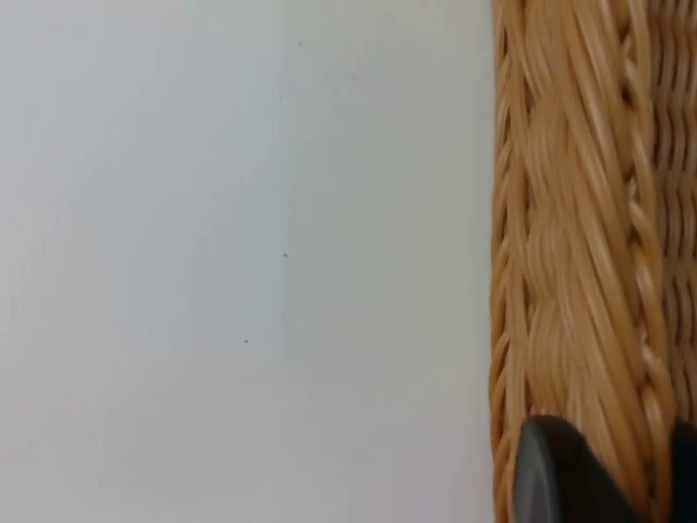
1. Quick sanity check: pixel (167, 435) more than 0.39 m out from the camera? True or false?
false
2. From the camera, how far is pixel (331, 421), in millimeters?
171 mm
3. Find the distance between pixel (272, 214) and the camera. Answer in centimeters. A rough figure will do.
17 cm
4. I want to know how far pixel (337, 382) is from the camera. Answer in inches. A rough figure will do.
7 in
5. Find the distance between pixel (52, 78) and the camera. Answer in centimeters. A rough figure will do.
16 cm
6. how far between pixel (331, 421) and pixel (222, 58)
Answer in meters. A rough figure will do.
0.10 m
